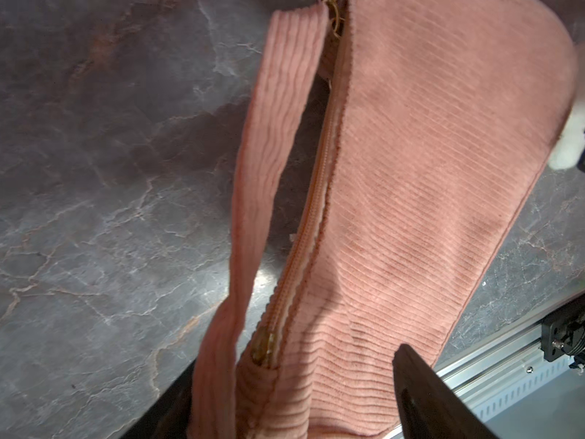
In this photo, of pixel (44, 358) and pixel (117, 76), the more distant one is pixel (44, 358).
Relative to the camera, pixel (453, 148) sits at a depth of 0.140m.
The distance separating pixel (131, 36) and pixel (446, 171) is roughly 0.200m.
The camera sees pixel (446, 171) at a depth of 0.142m.
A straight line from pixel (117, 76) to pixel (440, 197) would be 0.204m long.
